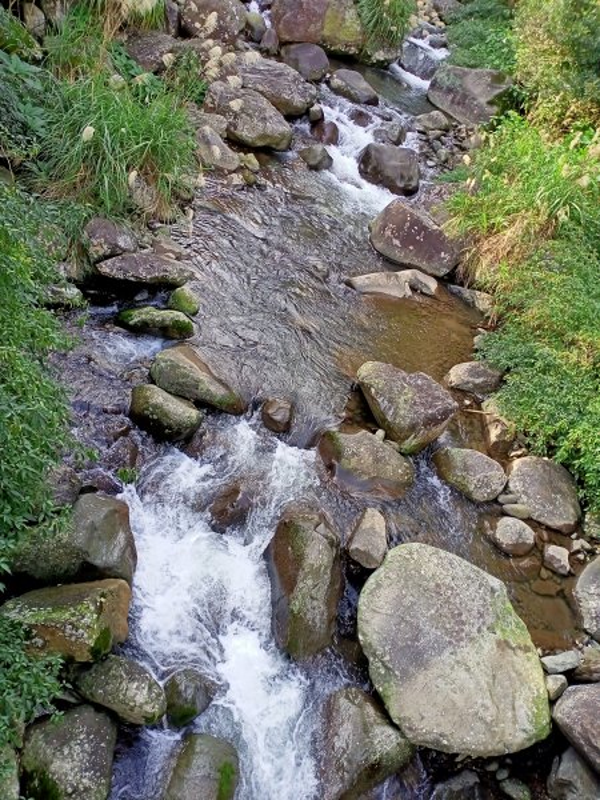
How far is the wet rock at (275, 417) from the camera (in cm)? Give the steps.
Edges: (276, 397), (276, 433)
Physical span ~ 30.1 cm
Span in the image = 433 - 397 = 36 px
Focal length ~ 660 px
Distance from the camera = focal length * physical span / span in the image = 660 * 30.1 / 36 = 551.8 cm
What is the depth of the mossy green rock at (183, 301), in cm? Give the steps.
Edges: (169, 294), (200, 306)
Physical span ~ 30.6 cm
Span in the image = sqrt((200 - 169)**2 + (306 - 294)**2) = 33 px
Distance from the camera = focal length * physical span / span in the image = 660 * 30.6 / 33 = 612.0 cm
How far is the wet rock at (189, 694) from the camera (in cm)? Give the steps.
Edges: (185, 668), (185, 725)
Physical span ~ 32.5 cm
Span in the image = 725 - 668 = 57 px
Distance from the camera = focal length * physical span / span in the image = 660 * 32.5 / 57 = 376.3 cm
